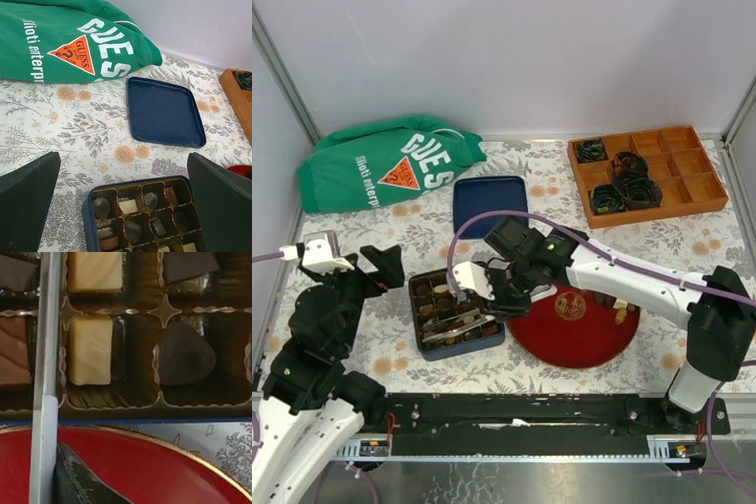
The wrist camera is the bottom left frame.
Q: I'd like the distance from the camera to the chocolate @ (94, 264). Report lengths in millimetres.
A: 243
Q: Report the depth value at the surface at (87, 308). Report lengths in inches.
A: 9.5
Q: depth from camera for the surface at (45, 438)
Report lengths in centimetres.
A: 12.3
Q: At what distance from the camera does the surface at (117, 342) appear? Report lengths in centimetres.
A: 25.4
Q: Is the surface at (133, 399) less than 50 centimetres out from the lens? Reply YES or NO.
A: YES
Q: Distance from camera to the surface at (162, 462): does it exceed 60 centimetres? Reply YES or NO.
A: NO
